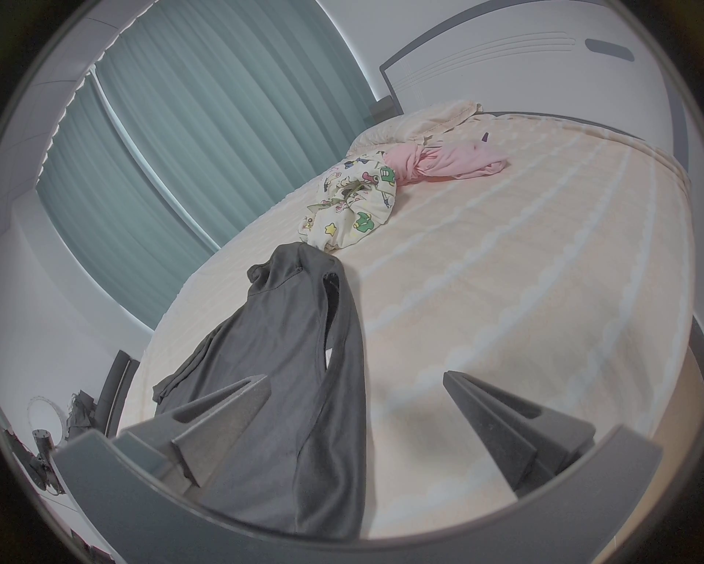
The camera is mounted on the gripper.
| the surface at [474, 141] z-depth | 28.9 centimeters |
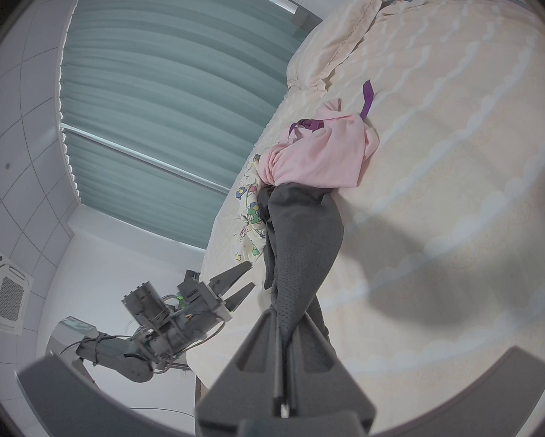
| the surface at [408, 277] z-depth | 11.5 centimeters |
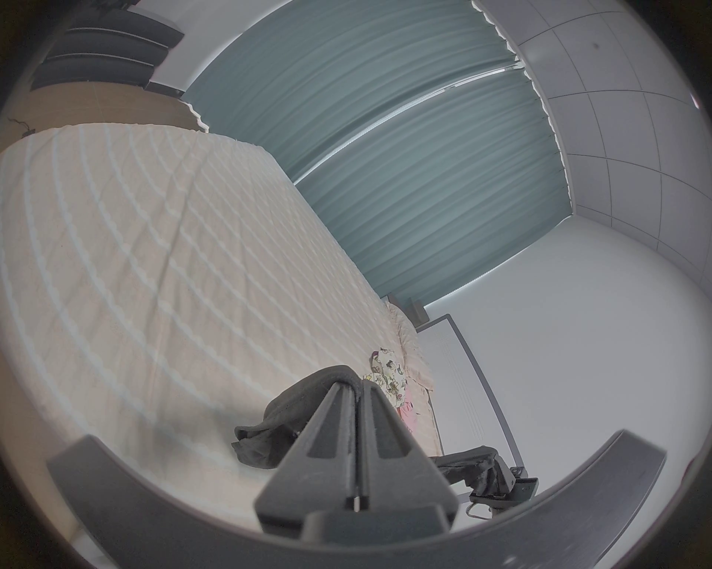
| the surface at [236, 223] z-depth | 51.2 centimeters |
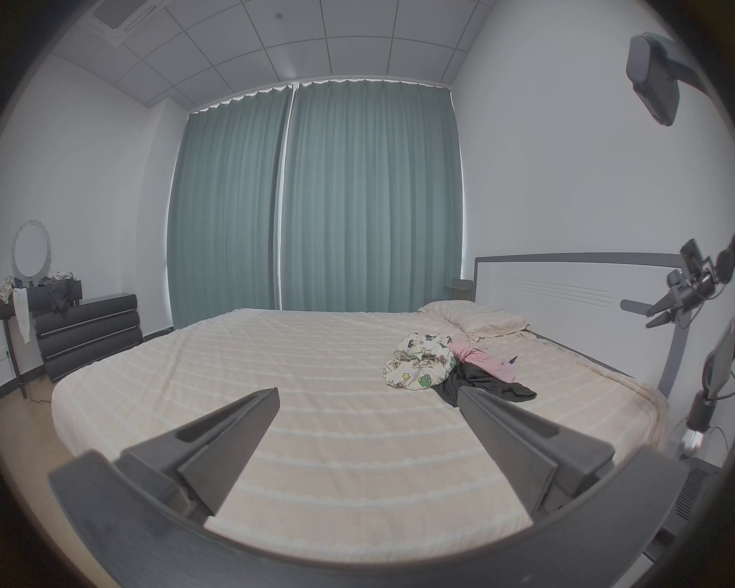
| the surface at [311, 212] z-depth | 176.3 centimeters |
